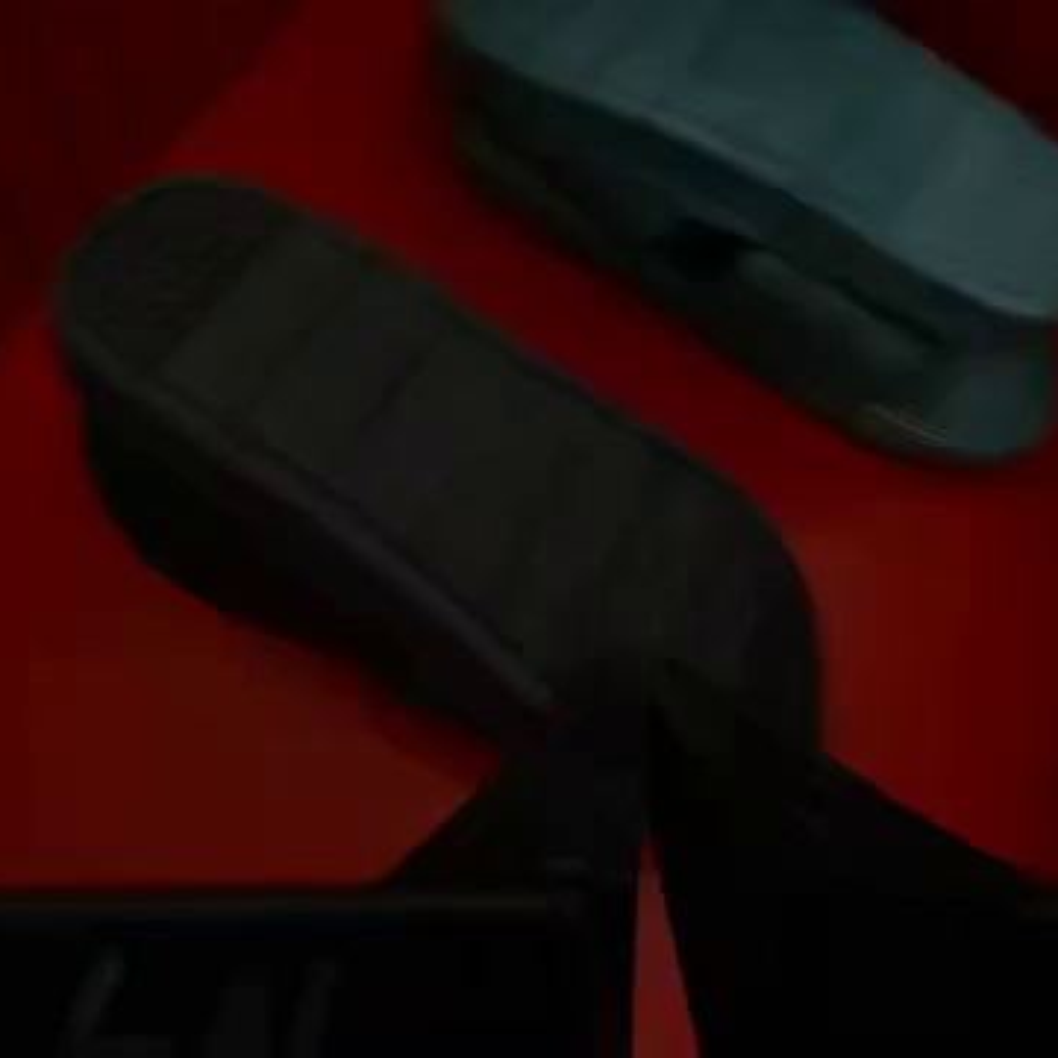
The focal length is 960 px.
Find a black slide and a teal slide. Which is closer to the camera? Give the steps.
Black slide: at (365, 474), depth ~ 22.1 cm
Teal slide: at (759, 151), depth ~ 29.1 cm
Depths: 22.1 < 29.1
Closer to the camera: black slide
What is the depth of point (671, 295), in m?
0.350
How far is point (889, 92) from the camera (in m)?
0.304
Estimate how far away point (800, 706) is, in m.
0.258
